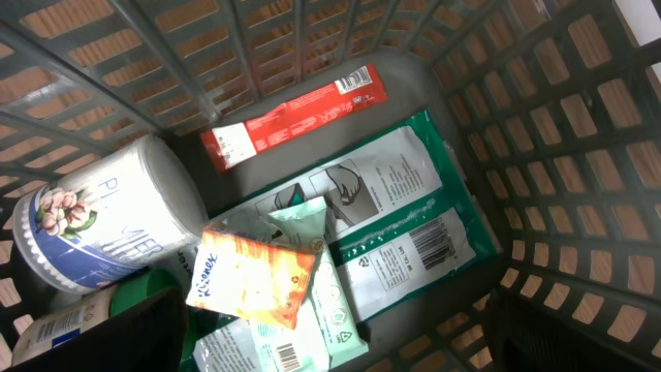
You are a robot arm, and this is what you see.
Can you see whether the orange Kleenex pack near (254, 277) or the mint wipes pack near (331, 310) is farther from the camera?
the mint wipes pack
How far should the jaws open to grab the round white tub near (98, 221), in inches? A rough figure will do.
~3 inches
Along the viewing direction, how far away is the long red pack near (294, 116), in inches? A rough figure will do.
~11 inches
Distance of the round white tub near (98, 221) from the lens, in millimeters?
~190 millimeters
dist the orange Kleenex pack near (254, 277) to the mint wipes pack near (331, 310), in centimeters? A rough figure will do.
~7 centimeters
